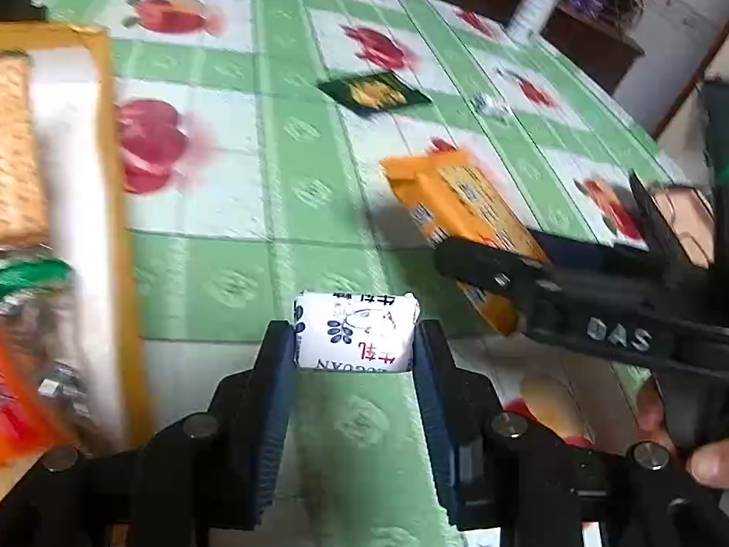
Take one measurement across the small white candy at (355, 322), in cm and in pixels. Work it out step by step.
True size ≈ 2.2 cm
Endpoints: (355, 372), (356, 293)
Size in pixels = √((356 - 355)² + (372 - 293)²) = 79 px
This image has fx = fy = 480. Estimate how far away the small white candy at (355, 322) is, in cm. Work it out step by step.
Distance from the camera = focal length · true size / size in pixels = 480 · 2.2 / 79 = 13.4 cm
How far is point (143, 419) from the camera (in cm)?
11.6
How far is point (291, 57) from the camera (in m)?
0.388
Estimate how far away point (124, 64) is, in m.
0.305
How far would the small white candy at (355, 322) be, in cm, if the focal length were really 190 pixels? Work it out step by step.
Distance from the camera = focal length · true size / size in pixels = 190 · 2.2 / 79 = 5.3 cm
